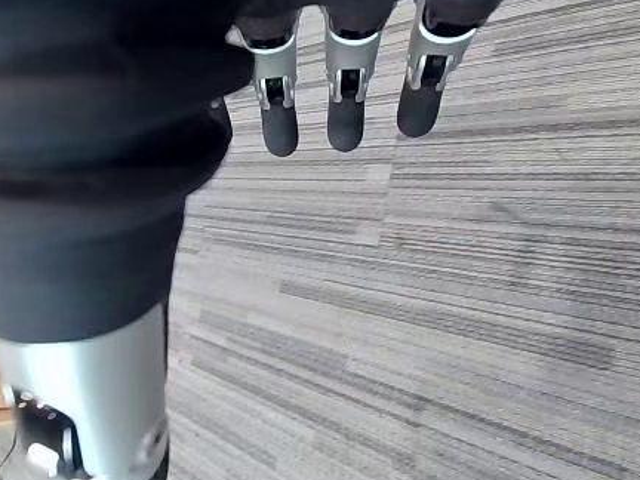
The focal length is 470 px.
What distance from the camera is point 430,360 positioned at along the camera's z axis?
2.087ft

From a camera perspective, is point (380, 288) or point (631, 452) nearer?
point (631, 452)

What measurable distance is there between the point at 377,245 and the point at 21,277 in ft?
2.115

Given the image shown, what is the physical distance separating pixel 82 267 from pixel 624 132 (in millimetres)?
619

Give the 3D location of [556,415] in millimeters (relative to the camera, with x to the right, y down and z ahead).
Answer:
(260, 194, 556)

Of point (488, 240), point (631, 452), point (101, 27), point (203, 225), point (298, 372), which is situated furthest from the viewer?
point (203, 225)

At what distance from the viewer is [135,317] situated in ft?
0.262

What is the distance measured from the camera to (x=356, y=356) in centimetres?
69.7

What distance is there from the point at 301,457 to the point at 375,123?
20.65 inches

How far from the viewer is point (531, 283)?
0.582 m

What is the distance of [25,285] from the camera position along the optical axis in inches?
2.57

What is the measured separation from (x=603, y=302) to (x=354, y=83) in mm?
493

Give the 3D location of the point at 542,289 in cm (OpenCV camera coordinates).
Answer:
(25.5, 5.7, 57.4)

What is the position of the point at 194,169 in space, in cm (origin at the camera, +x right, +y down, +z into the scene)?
(-1.9, -1.0, 6.8)

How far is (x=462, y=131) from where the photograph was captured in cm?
64.3

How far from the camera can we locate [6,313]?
0.069 meters

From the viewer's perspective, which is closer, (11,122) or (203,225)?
(11,122)

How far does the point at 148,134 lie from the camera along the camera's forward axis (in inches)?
2.32

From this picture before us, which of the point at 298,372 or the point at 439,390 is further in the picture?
the point at 298,372

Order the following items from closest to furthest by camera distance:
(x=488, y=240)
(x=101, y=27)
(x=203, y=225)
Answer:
(x=101, y=27), (x=488, y=240), (x=203, y=225)

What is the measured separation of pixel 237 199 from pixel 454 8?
0.794 meters

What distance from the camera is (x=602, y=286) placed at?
544 millimetres
